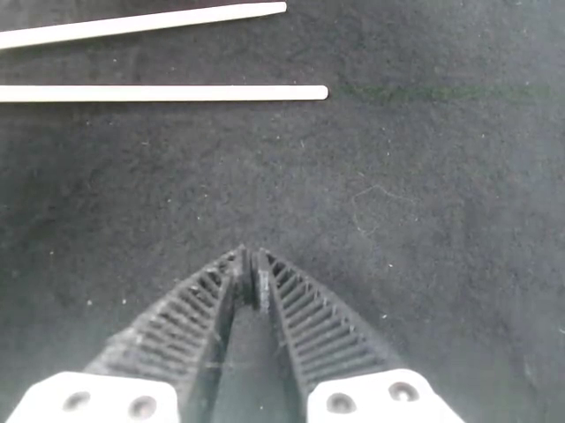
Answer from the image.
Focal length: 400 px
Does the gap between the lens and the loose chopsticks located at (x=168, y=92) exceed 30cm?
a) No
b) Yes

a

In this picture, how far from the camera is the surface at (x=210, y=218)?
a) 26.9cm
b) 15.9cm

b

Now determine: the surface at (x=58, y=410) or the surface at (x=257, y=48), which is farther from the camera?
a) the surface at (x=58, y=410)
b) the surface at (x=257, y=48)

b

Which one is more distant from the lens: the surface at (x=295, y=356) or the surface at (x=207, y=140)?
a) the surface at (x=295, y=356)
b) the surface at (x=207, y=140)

b

